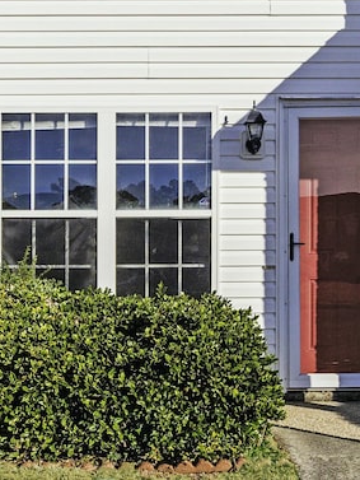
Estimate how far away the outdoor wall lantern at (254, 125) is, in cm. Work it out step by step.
Edges: (255, 102), (246, 150)
Physical size: about 36.1 cm
Size in the image = sqrt((255 - 246)^2 + (150 - 102)^2) = 49 px
Focal length: about 750 px
Distance = focal length * physical size / size in the image = 750 * 36.1 / 49 = 552.6 cm
